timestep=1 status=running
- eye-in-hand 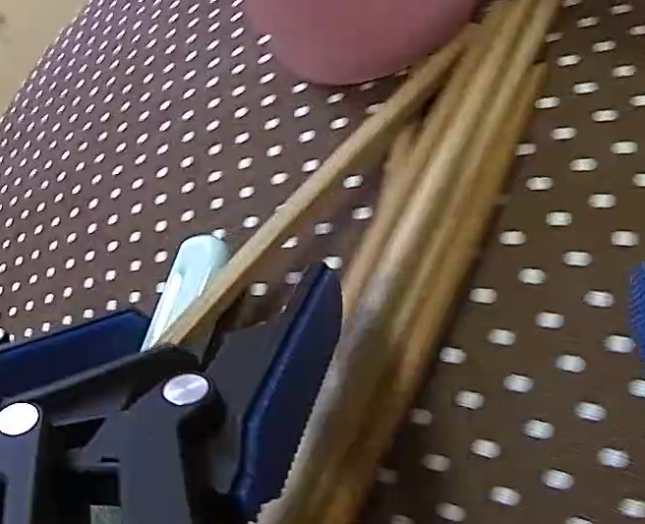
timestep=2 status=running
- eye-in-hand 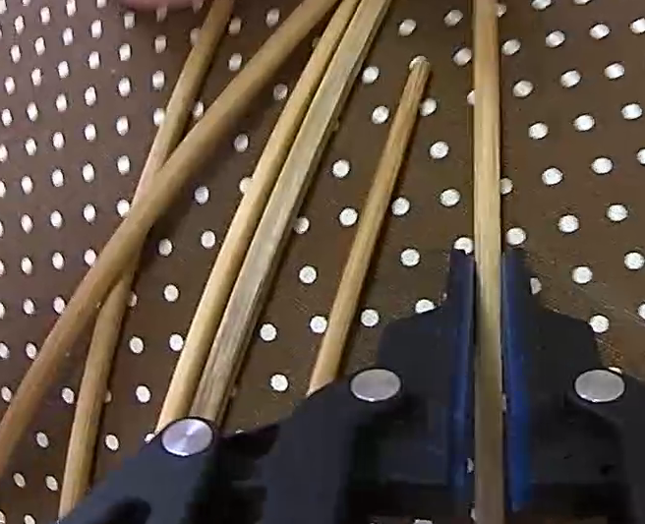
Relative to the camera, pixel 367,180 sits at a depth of 12 cm.
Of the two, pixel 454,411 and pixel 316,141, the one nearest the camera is pixel 454,411.
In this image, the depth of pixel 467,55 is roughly 12 cm.
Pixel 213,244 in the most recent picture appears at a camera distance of 13 cm.
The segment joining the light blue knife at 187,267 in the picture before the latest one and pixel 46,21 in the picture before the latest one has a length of 103 cm.
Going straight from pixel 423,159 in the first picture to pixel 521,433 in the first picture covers 7 cm.
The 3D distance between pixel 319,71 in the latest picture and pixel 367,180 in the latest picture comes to 3 cm.
